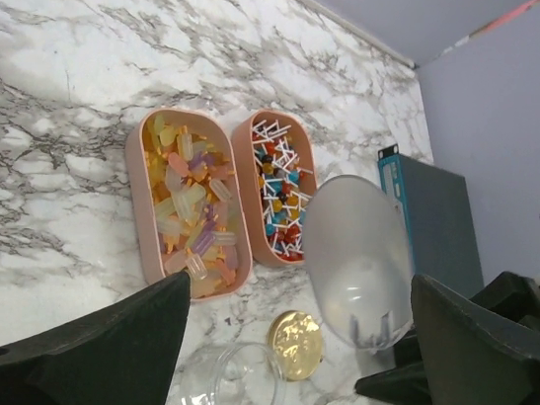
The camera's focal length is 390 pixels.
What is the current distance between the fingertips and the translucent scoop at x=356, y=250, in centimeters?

9.7 centimeters

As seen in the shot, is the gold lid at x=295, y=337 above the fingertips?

no

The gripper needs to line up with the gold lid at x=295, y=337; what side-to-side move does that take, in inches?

left 0.8 inches

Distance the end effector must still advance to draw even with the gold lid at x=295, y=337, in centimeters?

12.7 centimeters

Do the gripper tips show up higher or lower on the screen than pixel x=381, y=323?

higher

